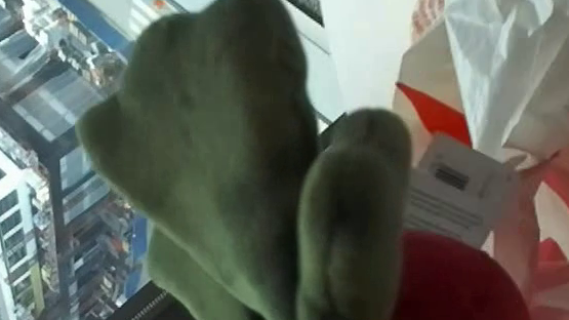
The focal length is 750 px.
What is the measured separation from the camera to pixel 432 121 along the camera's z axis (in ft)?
1.203

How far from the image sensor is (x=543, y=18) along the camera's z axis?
11.05 inches

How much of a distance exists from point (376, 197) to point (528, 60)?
0.192 metres

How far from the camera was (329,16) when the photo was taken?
492 mm

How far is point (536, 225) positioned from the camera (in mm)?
342

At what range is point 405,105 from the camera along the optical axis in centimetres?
37.2

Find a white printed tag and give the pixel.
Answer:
[458, 188]

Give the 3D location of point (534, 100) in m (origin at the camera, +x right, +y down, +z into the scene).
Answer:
(0.091, -0.021, 0.304)

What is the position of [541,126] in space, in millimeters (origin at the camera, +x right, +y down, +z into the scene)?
(97, -12, 315)

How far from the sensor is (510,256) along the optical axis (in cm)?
31.7

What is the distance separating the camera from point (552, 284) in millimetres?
332

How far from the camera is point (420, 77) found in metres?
0.363

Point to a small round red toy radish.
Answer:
(471, 316)
